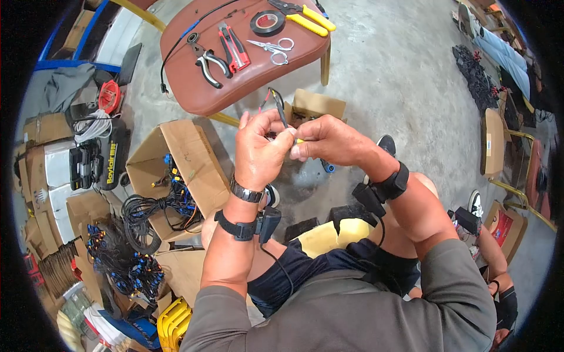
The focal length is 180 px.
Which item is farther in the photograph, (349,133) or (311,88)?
(311,88)

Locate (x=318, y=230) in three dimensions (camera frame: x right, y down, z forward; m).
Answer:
(0.107, 0.169, 0.576)

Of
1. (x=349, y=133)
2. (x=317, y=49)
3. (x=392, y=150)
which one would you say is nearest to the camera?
(x=349, y=133)

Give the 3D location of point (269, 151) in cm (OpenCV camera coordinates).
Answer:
(-2.4, -3.8, 24.9)

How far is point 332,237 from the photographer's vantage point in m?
0.539

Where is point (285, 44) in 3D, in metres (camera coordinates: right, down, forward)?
(-0.002, -0.254, 0.272)

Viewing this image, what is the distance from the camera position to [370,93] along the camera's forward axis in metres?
0.666

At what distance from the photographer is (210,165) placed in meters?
0.638

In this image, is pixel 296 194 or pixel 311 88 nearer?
pixel 311 88

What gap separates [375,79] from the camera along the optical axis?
64.3cm

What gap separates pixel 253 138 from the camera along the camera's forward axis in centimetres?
23.9

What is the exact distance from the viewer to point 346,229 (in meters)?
0.537

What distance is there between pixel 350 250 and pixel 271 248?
0.757ft

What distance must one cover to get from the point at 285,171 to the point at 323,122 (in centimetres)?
53.3

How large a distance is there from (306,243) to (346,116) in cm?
53.6

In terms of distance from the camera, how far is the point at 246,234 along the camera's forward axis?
284mm

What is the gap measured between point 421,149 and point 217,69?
2.941 ft

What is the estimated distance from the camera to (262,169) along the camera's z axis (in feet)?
0.823

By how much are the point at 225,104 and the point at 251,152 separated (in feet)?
0.622

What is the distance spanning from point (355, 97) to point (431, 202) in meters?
0.609

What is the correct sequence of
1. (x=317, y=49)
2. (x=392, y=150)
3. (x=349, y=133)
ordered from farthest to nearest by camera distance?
(x=392, y=150) → (x=317, y=49) → (x=349, y=133)

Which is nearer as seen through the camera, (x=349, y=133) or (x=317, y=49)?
(x=349, y=133)

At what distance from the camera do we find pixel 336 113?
2.045ft
